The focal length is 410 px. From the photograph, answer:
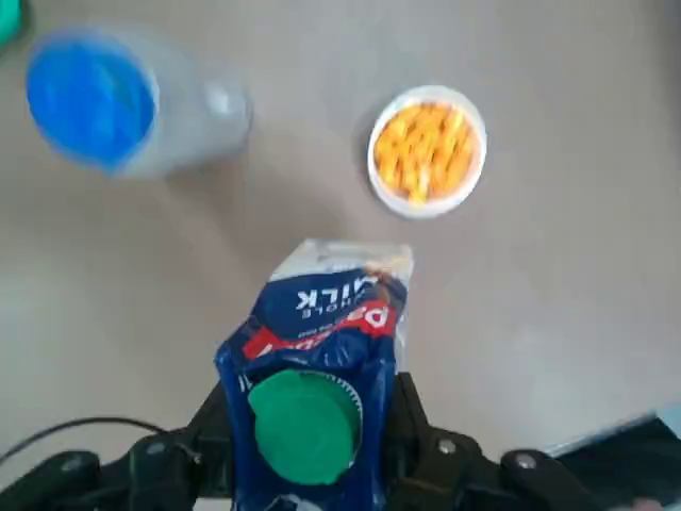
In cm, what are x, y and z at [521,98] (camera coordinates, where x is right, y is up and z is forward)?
(19.6, 17.8, 45.0)

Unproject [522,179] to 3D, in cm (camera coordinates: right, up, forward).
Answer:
(20.9, 9.4, 47.8)

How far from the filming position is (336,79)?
44.0 centimetres

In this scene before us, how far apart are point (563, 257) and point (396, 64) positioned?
0.307 meters

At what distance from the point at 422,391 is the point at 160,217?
0.407m

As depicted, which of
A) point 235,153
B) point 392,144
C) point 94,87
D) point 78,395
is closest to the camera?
point 94,87

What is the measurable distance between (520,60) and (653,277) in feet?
1.063

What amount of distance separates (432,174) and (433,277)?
146 millimetres

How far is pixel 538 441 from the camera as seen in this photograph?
599 mm

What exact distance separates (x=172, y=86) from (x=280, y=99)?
195mm

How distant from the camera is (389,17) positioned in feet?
1.386

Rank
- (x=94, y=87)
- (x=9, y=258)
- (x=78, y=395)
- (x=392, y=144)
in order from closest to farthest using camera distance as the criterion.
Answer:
(x=94, y=87) → (x=392, y=144) → (x=9, y=258) → (x=78, y=395)

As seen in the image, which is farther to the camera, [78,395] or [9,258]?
[78,395]

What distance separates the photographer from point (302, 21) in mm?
422

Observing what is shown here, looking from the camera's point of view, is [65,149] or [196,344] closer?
[65,149]

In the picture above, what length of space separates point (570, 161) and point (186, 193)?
446 millimetres

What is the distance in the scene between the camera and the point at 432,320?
53.4 centimetres

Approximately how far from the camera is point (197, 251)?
498 millimetres

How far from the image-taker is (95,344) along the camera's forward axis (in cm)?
53.6

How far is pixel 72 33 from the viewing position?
1.382ft

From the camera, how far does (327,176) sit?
1.552 ft

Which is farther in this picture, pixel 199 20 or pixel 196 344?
pixel 196 344

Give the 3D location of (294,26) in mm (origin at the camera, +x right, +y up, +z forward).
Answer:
(-51, 242, 423)
